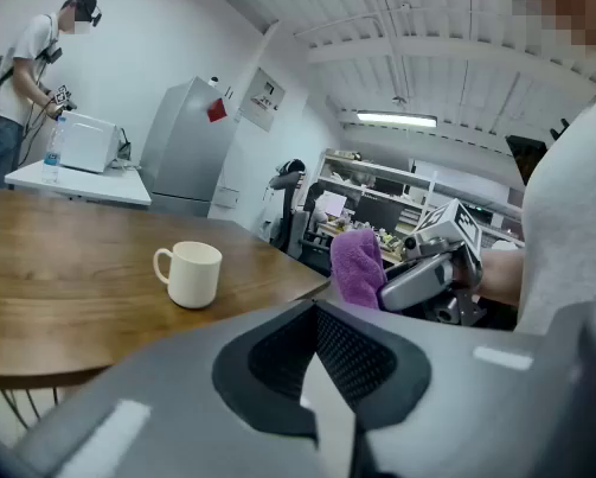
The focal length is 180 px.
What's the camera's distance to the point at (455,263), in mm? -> 164mm.
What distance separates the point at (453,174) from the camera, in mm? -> 2567mm.
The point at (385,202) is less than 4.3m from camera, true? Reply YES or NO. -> YES.
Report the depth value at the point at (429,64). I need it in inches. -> 47.2in.
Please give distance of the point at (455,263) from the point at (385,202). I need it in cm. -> 254.2cm.
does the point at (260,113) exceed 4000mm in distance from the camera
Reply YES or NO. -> NO.
